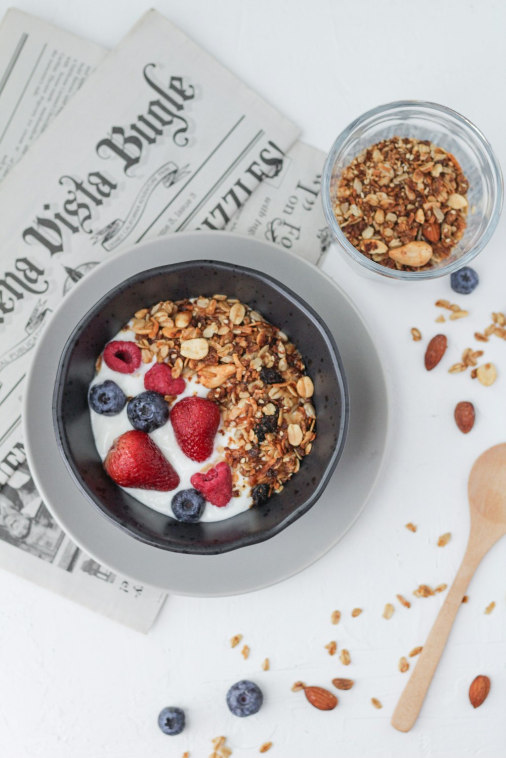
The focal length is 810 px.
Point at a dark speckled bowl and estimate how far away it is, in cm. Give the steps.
Location: (176, 290)
Endpoints: (53, 406), (346, 404)
Size in the image = sqrt((346 - 53)^2 + (406 - 404)^2) = 293 px
Physical size: about 14.9 cm
Depth = focal length * physical size / size in the image = 810 * 14.9 / 293 = 41.2 cm
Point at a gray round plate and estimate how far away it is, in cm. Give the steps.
Location: (299, 532)
Endpoints: (69, 535), (363, 323)
Size in the image = sqrt((363 - 69)^2 + (535 - 323)^2) = 362 px
Physical size: about 19.5 cm
Depth = focal length * physical size / size in the image = 810 * 19.5 / 362 = 43.6 cm
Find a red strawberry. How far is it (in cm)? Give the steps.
Location: (139, 463)
Endpoints: (112, 446), (177, 486)
Size in the image = sqrt((177 - 112)^2 + (486 - 446)^2) = 76 px
Physical size: about 3.8 cm
Depth = focal length * physical size / size in the image = 810 * 3.8 / 76 = 40.5 cm
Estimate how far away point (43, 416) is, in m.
0.434
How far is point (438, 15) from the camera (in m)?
0.466
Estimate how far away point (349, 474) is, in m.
0.437
